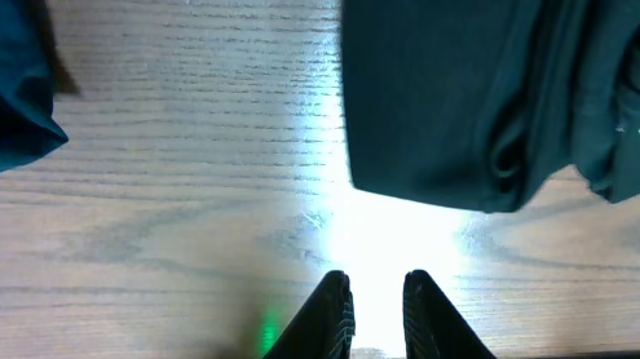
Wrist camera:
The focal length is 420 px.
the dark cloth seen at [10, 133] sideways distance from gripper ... Left: 0.122 m
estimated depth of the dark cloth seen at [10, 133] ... 0.138 m
